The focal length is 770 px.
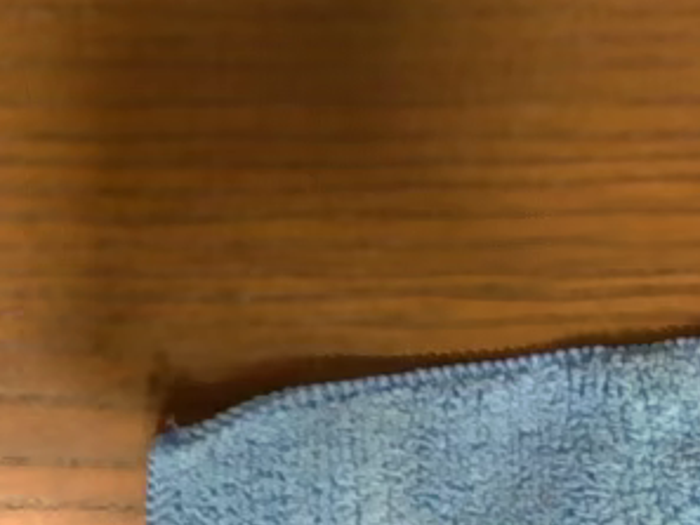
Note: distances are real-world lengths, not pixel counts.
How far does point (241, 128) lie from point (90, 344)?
56mm

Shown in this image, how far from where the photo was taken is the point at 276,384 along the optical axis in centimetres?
16.3

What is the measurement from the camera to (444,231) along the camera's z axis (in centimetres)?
17.3

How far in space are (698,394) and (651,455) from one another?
0.057ft

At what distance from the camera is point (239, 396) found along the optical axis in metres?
0.16

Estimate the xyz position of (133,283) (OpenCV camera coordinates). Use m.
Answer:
(-0.046, 0.004, 0.156)

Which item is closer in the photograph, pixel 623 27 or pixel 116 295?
pixel 116 295

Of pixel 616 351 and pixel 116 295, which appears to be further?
pixel 616 351

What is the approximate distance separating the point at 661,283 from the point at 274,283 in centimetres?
9.0

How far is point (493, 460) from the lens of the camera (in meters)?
0.17

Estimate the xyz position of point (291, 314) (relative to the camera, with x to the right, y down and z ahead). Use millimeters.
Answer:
(-13, 11, 164)

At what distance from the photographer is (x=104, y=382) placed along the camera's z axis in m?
0.15

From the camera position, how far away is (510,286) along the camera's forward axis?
0.18 meters

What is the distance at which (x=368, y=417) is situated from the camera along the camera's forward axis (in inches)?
6.48

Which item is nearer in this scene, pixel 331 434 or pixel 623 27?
pixel 331 434

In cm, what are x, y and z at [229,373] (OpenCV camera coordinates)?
(-2.6, 2.4, 16.1)

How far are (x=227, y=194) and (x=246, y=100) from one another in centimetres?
2.0

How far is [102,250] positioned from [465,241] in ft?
0.26

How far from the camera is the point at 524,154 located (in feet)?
0.58

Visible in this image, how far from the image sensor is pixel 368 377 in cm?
16.6

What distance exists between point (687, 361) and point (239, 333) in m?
0.10
